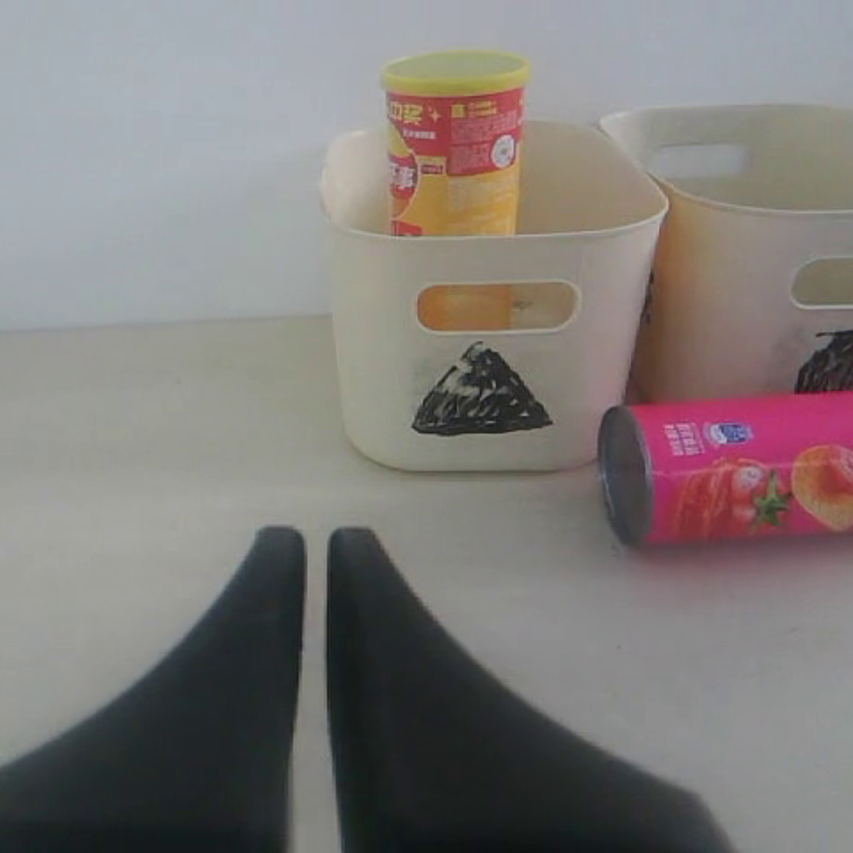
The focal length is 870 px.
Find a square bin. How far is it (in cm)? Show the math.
Location: (516, 395)
Edges: (332, 307), (644, 290)
Size in pixels = √((644 - 332)² + (307 - 290)²) = 312 px
Actual size ≈ 15.9 cm
Distance = focal length × actual size / size in pixels = 870 × 15.9 / 312 = 44.3 cm
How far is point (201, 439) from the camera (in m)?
0.537
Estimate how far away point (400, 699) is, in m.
0.071
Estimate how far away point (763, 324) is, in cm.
45.0
